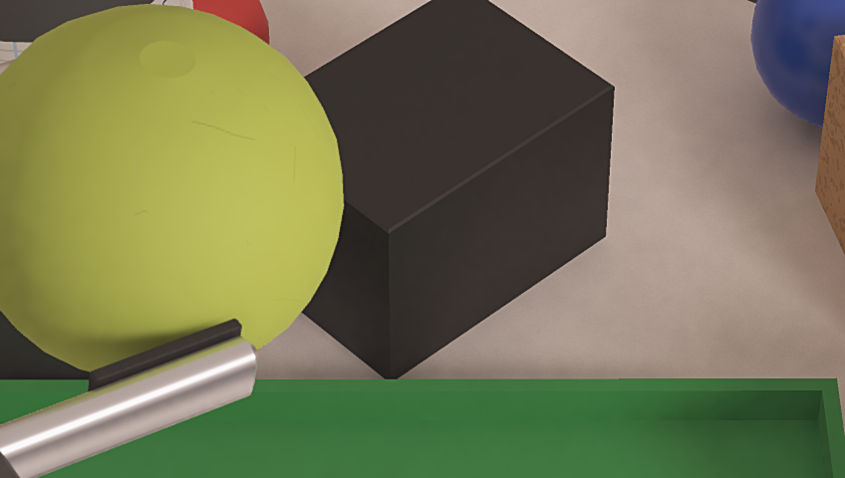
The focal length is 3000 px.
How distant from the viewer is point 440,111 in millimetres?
961

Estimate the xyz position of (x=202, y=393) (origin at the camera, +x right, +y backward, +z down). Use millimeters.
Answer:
(-36, -497, 26)

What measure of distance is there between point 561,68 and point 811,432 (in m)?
0.143

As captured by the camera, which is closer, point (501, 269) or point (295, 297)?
point (295, 297)

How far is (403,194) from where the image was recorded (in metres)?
0.934

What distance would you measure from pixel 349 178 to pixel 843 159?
173mm

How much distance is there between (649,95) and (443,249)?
5.98 inches

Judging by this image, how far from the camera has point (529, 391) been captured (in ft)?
3.106

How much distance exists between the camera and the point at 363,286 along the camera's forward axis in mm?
952

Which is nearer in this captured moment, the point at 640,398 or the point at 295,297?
the point at 295,297

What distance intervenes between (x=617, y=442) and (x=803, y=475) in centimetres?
5.9

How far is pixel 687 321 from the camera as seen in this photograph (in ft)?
3.254

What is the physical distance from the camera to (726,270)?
100.8cm

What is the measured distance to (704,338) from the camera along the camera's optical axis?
986 millimetres

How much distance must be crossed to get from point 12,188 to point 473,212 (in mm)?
461

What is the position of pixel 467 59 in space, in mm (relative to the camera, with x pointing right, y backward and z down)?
(15, -979, -59)

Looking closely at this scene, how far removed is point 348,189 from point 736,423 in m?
0.145

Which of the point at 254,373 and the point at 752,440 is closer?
the point at 254,373

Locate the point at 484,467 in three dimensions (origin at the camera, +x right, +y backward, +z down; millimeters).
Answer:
(20, -942, 72)

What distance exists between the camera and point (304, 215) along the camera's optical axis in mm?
506

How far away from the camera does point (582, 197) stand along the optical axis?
0.994 meters
